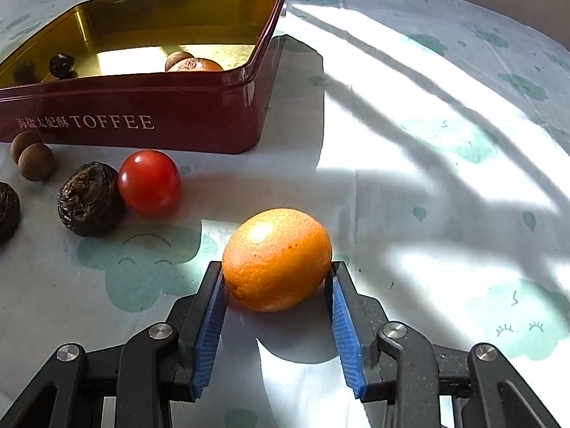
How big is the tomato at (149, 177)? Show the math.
Physical span ≈ 3.1 cm
Edges: (149, 149), (149, 217)
Span in pixels = 217 - 149 = 68 px
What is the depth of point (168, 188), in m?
0.135
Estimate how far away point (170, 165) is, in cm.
13.9
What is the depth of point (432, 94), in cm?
21.3
